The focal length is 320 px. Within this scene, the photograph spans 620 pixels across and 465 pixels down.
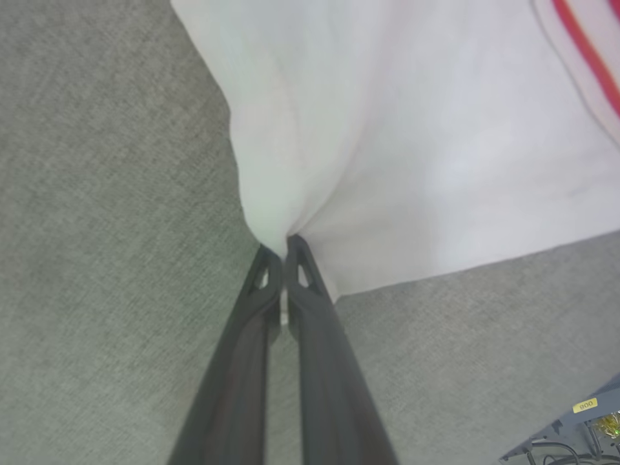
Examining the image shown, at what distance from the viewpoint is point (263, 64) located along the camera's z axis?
0.09m

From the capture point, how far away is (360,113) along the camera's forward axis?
0.09 m

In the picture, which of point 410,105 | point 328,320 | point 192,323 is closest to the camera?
point 328,320

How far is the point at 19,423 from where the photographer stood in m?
0.14

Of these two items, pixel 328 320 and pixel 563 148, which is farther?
pixel 563 148

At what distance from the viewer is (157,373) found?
0.13 m

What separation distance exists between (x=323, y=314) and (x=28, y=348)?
13.3cm

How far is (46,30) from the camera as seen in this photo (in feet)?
0.27

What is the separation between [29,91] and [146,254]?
0.06 m

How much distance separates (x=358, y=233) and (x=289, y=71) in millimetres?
54

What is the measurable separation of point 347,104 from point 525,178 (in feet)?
0.21

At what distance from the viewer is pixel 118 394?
0.431 feet

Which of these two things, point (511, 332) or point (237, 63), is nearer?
point (237, 63)

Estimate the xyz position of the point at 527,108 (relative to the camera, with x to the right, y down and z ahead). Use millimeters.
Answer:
(66, -38, 95)

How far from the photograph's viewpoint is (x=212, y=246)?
0.347ft

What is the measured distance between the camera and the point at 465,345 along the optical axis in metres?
0.13

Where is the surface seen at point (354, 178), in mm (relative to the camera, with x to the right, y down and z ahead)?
(14, -17, 98)

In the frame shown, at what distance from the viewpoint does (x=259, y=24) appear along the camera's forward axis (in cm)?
8.2

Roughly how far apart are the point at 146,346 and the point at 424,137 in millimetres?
126

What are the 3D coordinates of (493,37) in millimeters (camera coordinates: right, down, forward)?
(52, -56, 88)

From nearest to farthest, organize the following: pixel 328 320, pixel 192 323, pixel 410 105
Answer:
pixel 328 320 < pixel 410 105 < pixel 192 323

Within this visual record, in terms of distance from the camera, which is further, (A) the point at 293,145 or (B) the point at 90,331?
(B) the point at 90,331

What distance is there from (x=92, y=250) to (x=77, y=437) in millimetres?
102
